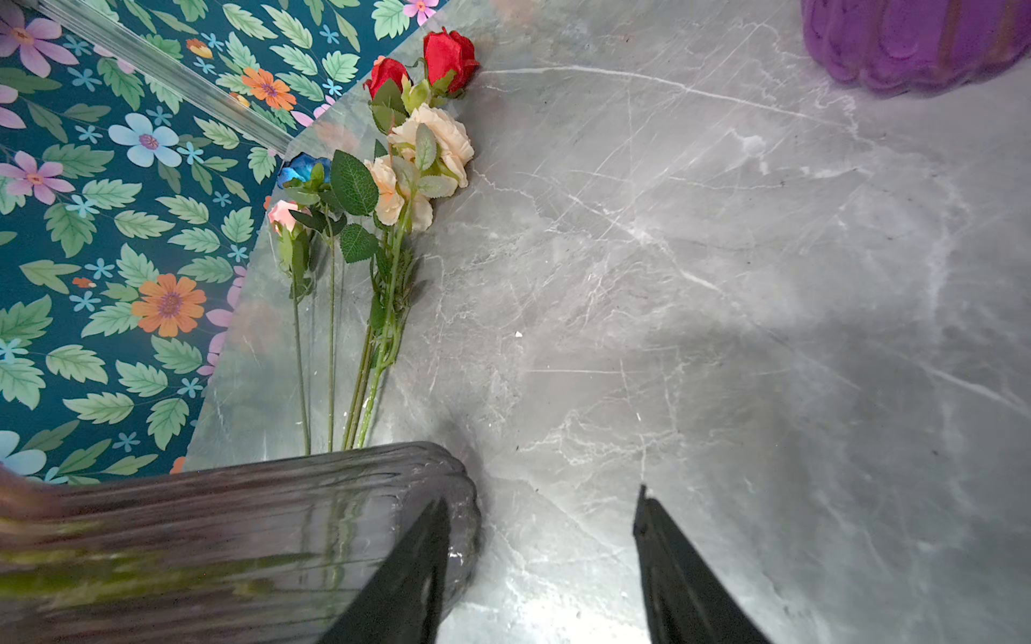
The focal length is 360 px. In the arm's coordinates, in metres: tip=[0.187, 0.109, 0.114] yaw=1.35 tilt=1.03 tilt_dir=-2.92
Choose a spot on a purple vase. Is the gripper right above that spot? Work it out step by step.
Purple vase: pixel (882, 43)
Going straight down, the gripper lands at: (664, 500)
Error right in the image ≈ 0.129 m
Error up in the image ≈ 0.173 m
Image right, in the arm's axes = (cos(yaw), sin(yaw)) = (cos(1.35), sin(1.35)) = (0.219, 0.976)
Image up, in the arm's axes = (-sin(yaw), cos(yaw)) = (-0.976, 0.219)
Move = error right * image right + error up * image up = 0.129 * (0.219, 0.976) + 0.173 * (-0.976, 0.219) = (-0.141, 0.164) m
Goal = tip + move = (0.187, 0.109) + (-0.141, 0.164) = (0.046, 0.273) m
Distance to move = sqrt((-0.141)^2 + 0.164^2) = 0.216 m
Lined up (within 0.02 m)? 0.216 >= 0.02, so no
